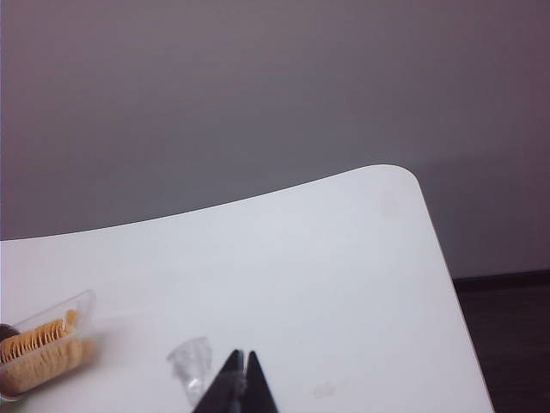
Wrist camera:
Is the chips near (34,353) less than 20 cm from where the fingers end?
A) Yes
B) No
B)

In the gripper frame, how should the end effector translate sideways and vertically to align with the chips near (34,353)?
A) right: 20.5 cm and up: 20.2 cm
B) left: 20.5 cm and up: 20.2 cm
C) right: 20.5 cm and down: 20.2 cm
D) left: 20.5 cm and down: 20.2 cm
D)

